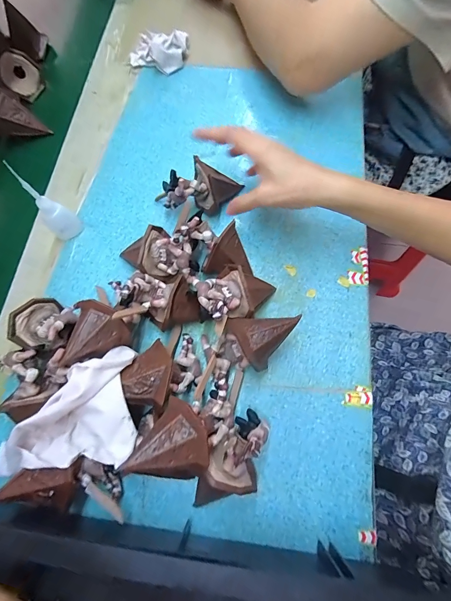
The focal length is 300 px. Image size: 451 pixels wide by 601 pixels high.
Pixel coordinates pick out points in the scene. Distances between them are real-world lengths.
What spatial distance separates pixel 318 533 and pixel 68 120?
2.073 feet

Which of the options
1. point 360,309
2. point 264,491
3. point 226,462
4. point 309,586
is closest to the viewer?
point 309,586

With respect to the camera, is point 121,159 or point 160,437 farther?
point 121,159

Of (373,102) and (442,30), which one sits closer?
(442,30)

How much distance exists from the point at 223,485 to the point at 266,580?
6.7cm

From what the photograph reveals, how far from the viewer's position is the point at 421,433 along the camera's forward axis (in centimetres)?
35.3

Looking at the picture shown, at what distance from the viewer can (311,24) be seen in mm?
382

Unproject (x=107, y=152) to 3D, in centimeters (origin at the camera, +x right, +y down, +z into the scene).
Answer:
(-17.2, -21.5, 43.1)

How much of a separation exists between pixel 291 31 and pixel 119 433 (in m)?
0.536

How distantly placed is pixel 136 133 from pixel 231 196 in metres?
0.189

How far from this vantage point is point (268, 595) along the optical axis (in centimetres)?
19.7

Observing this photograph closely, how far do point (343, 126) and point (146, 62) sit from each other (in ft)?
1.063

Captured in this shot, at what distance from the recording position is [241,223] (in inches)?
15.47

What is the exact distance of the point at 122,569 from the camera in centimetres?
20.5

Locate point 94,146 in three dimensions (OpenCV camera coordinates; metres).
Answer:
(-0.193, -0.227, 0.436)

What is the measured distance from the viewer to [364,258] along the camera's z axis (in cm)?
37.3

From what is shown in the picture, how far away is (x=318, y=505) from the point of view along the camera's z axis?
291 millimetres

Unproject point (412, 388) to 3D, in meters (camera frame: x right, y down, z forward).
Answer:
(0.251, 0.118, 0.399)

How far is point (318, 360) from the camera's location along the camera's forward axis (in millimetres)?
337

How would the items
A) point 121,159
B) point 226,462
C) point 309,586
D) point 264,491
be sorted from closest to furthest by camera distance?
point 309,586 < point 226,462 < point 264,491 < point 121,159

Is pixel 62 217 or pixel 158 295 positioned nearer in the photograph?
pixel 158 295

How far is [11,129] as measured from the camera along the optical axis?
16.72 inches

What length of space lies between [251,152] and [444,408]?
37.7 cm
